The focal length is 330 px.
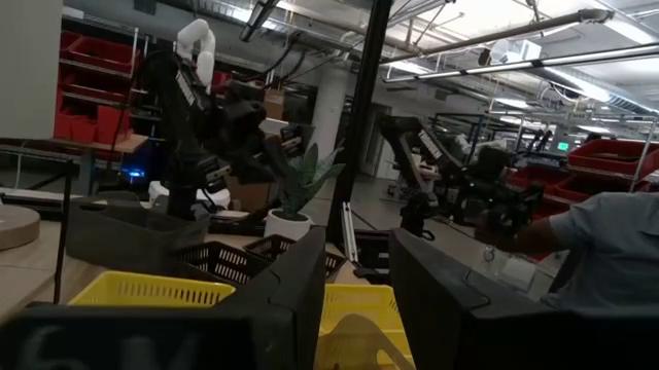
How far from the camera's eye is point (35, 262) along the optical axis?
18.61 inches

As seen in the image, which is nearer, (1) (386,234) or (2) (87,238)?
(2) (87,238)

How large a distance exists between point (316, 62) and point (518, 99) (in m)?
2.944

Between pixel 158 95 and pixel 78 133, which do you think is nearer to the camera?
pixel 158 95

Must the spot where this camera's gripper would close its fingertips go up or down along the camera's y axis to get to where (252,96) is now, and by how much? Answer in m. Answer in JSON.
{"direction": "up", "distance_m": 0.172}

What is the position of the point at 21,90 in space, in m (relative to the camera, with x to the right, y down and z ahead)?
(-0.456, -0.143, 0.485)

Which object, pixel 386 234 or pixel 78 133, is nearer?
pixel 386 234

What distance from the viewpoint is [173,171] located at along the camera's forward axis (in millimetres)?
664

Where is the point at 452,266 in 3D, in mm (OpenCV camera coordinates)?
(28, 18, 77)

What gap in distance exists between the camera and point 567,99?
4616 millimetres

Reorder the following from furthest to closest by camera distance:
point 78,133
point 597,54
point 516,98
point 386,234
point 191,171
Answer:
point 516,98 > point 597,54 > point 78,133 > point 386,234 > point 191,171

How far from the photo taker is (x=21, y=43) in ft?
1.552

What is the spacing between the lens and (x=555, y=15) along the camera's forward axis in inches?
131.55

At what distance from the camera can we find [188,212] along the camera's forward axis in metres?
0.710

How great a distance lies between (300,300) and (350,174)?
2.411 ft

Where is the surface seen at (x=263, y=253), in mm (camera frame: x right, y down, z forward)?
(-120, 114, 581)

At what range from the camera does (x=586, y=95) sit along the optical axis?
4580mm

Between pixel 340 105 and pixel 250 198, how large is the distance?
2.792 meters

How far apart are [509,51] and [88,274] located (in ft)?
16.746

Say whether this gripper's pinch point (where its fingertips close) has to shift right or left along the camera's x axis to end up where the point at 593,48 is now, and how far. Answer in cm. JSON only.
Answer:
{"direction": "right", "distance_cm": 306.8}

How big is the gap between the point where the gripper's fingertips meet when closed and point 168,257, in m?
0.485

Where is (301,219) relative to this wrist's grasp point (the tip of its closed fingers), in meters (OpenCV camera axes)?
(-0.078, 0.050, 0.625)

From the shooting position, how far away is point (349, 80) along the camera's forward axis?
4845mm

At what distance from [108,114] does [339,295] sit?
7.919ft

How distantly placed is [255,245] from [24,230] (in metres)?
0.351

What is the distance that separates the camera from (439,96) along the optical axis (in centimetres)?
482.2

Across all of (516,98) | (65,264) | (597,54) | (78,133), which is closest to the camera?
(65,264)
